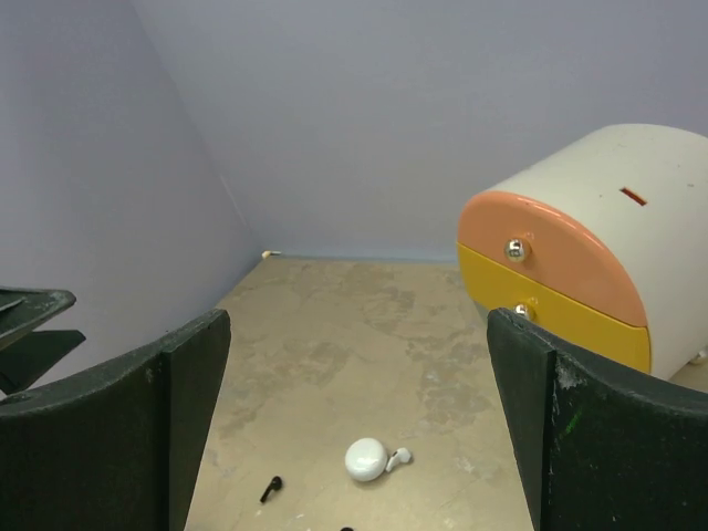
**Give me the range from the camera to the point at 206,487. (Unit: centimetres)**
From the viewpoint of this photo, the point at 206,487 is 55.2 centimeters away.

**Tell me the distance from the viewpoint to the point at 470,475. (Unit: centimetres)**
The depth of the point at 470,475 is 45.1 centimeters.

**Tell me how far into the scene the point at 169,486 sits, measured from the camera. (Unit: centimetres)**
From the look of it, the point at 169,486 is 10.3 centimeters from the camera.

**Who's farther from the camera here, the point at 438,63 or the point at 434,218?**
Between the point at 438,63 and the point at 434,218, the one lying at greater depth is the point at 434,218.

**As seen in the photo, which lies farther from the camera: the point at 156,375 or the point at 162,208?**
Between the point at 156,375 and the point at 162,208, the greater distance from the camera belongs to the point at 162,208.

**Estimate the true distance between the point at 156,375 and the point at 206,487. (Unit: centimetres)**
The 3D distance between the point at 156,375 and the point at 206,487 comes to 54.3 centimeters.

